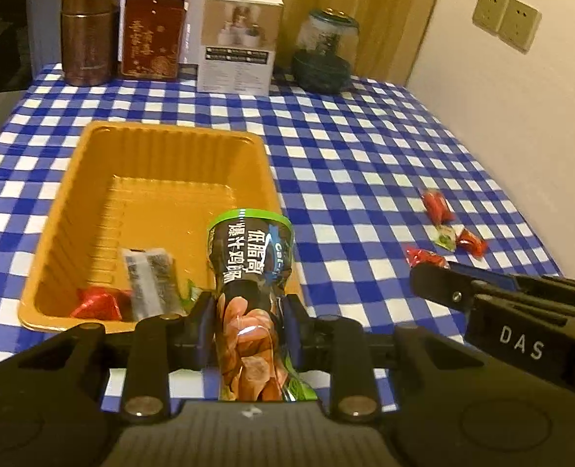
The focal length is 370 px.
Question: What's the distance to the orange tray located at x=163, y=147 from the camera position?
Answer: 41.2 cm

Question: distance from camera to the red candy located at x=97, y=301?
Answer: 25.3 cm

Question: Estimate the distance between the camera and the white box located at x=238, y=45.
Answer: 56.7 cm

